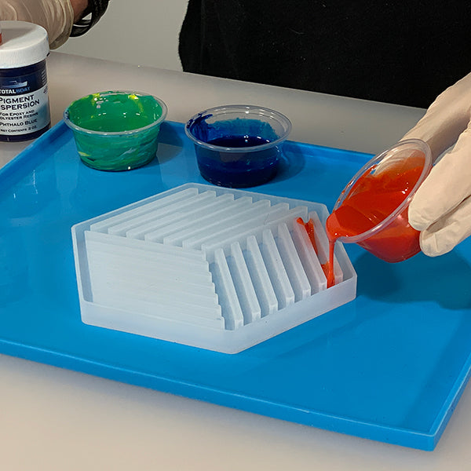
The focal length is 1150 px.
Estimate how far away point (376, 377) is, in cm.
61.3
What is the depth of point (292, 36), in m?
0.908
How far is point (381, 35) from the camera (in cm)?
89.1
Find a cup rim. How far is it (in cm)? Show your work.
Pixel: (247, 108)
Edges: (184, 129), (292, 125)
Span in the image = sqrt((292 - 184)^2 + (129 - 125)^2) = 108 px
Actual span ≈ 7.5 cm
Distance from the camera = focal length * actual span / span in the image = 1150 * 7.5 / 108 = 79.9 cm
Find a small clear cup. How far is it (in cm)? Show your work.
Pixel: (396, 222)
Edges: (381, 258), (403, 140)
Span in the image = sqrt((403 - 381)^2 + (258 - 140)^2) = 120 px
Actual span ≈ 6.6 cm
Distance from the camera = focal length * actual span / span in the image = 1150 * 6.6 / 120 = 63.2 cm
